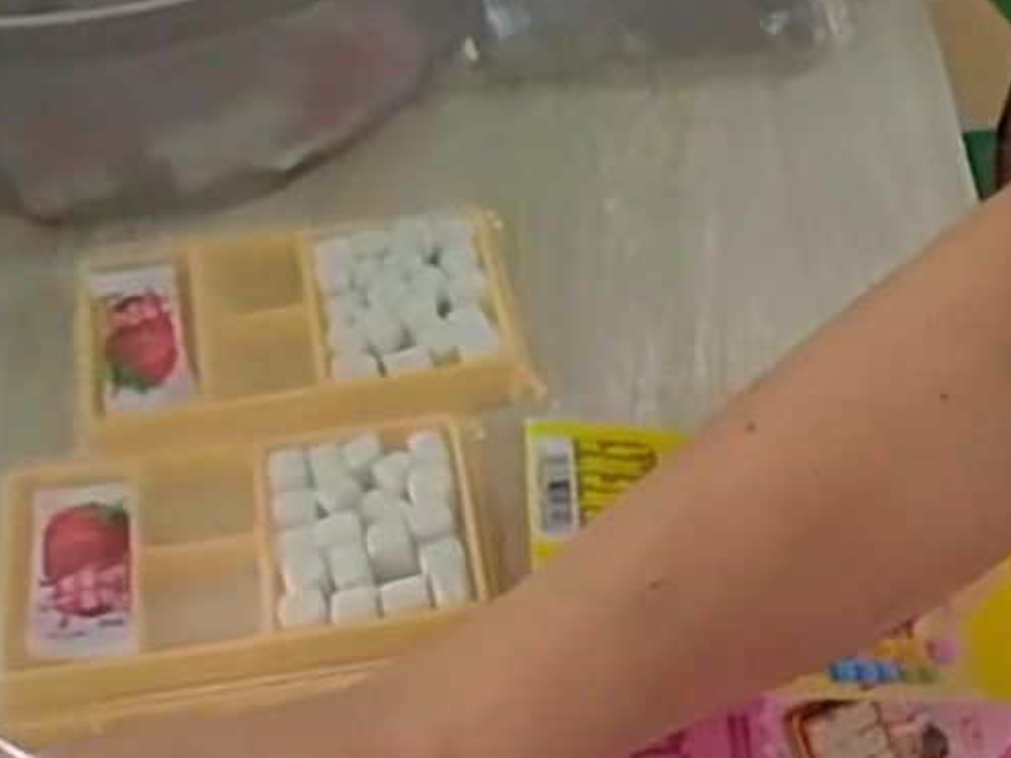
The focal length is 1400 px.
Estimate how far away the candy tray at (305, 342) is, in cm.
42.9
